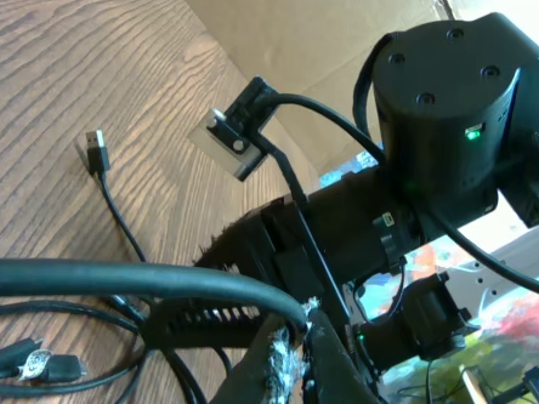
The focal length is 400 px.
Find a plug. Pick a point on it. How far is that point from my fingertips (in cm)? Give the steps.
Where the fingertips would meet: pixel (299, 326), depth ~ 9.5 cm
Plug: pixel (98, 160), depth ~ 29.5 cm
Ahead = object depth - fingertip depth = 29.5 - 9.5 = 20.0 cm
Right of the fingertips ~ -15.3 cm
Down from the fingertips ~ -5.3 cm
Distance = sqrt(ahead**2 + right**2 + down**2) = sqrt(20.0**2 + (-15.3)**2 + (-5.3)**2) = 25.7 cm
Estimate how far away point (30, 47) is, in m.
0.306
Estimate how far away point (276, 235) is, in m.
0.194
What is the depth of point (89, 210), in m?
0.272
